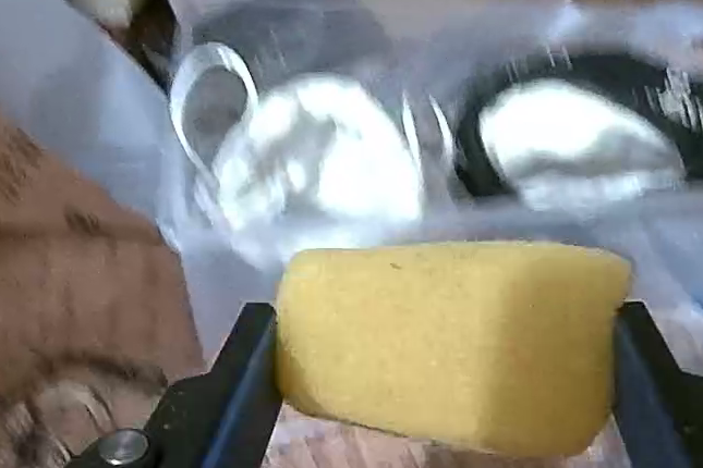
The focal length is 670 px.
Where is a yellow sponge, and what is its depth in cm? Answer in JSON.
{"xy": [480, 341], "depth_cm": 10.5}
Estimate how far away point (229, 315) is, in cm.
20.7
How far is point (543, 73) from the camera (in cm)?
26.9
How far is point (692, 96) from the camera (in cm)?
24.0
